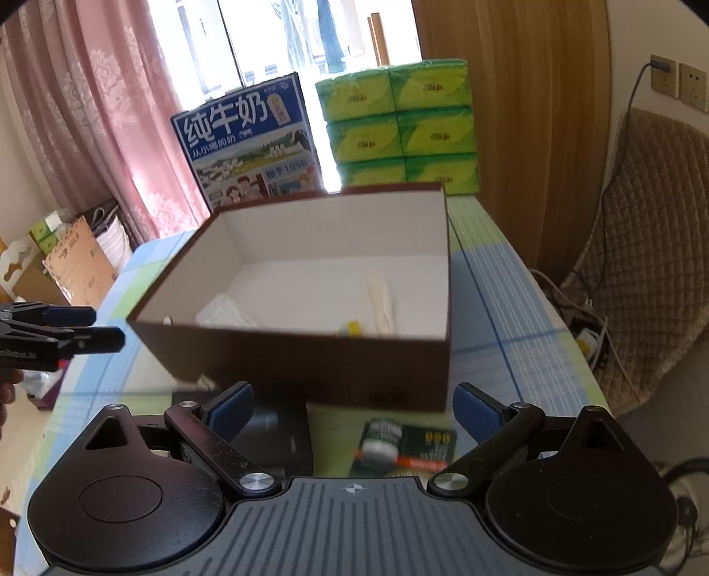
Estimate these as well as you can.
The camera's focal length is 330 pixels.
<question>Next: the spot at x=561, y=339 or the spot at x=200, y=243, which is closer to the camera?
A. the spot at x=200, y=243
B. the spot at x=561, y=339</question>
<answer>B</answer>
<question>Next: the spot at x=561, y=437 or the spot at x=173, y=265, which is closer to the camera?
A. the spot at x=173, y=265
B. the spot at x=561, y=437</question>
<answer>B</answer>
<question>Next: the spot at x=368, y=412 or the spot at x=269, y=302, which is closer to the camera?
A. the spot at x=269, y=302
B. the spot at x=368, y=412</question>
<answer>B</answer>
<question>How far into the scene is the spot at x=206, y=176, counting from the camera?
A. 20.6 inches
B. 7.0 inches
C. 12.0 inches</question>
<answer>A</answer>
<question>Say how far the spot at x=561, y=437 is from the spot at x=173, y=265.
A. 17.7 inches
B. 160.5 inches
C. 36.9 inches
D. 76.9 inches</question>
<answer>A</answer>
